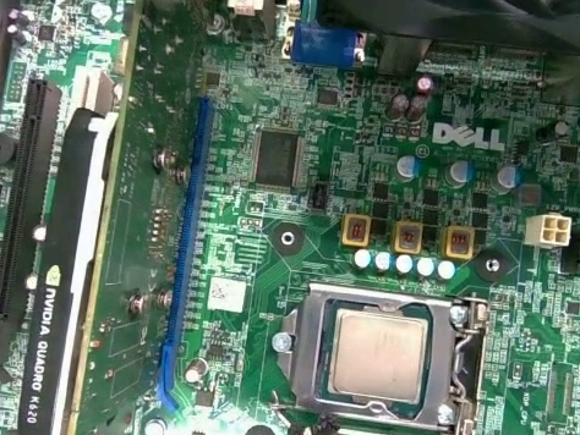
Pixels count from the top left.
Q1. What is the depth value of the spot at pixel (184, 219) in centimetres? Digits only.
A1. 17.1

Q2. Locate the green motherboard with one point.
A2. (258, 222)

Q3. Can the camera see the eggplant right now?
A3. Nope

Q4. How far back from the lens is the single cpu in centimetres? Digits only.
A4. 17.0

